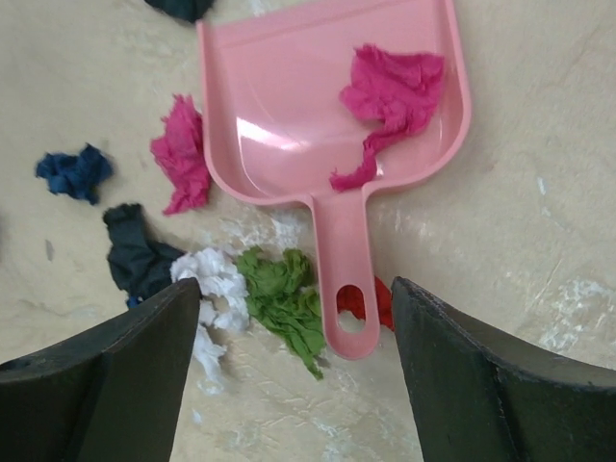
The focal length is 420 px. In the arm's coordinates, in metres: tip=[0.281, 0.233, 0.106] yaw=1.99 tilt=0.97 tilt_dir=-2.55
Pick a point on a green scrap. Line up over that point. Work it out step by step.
Green scrap: at (280, 290)
Spot straight below the gripper: (317, 306)
Error right in the picture ≈ -0.025 m
Error up in the picture ≈ 0.008 m
Picture right, in the arm's axes = (cos(yaw), sin(yaw)) = (cos(1.99), sin(1.99)) = (-0.407, 0.913)
Picture up, in the arm's axes = (-sin(yaw), cos(yaw)) = (-0.913, -0.407)
Move = error right · picture right + error up · picture up = -0.025 · (-0.407, 0.913) + 0.008 · (-0.913, -0.407) = (0.003, -0.026) m
Target = tip + move = (0.281, 0.233) + (0.003, -0.026) = (0.284, 0.207) m
Distance to move = √(0.003² + (-0.026)²) = 0.026 m
Lined up before the move (within 0.02 m)? 0.026 ≥ 0.02, so no
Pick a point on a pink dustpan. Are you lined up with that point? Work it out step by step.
Pink dustpan: at (285, 107)
Spot straight below the gripper: (317, 306)
Error right in the picture ≈ -0.025 m
Error up in the picture ≈ 0.115 m
Picture right, in the arm's axes = (cos(yaw), sin(yaw)) = (cos(1.99), sin(1.99)) = (-0.407, 0.913)
Picture up, in the arm's axes = (-sin(yaw), cos(yaw)) = (-0.913, -0.407)
Move = error right · picture right + error up · picture up = -0.025 · (-0.407, 0.913) + 0.115 · (-0.913, -0.407) = (-0.095, -0.070) m
Target = tip + move = (0.281, 0.233) + (-0.095, -0.070) = (0.186, 0.163) m
Distance to move = √((-0.095)² + (-0.070)²) = 0.118 m
Lined up (within 0.02 m)? 0.118 ≥ 0.02, so no
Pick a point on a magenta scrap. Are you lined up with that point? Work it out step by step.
Magenta scrap: at (391, 91)
Spot straight below the gripper: (317, 306)
Error right in the picture ≈ 0.037 m
Error up in the picture ≈ 0.114 m
Picture right, in the arm's axes = (cos(yaw), sin(yaw)) = (cos(1.99), sin(1.99)) = (-0.407, 0.913)
Picture up, in the arm's axes = (-sin(yaw), cos(yaw)) = (-0.913, -0.407)
Move = error right · picture right + error up · picture up = 0.037 · (-0.407, 0.913) + 0.114 · (-0.913, -0.407) = (-0.119, -0.013) m
Target = tip + move = (0.281, 0.233) + (-0.119, -0.013) = (0.162, 0.220) m
Distance to move = √((-0.119)² + (-0.013)²) = 0.120 m
Lined up (within 0.02 m)? 0.120 ≥ 0.02, so no
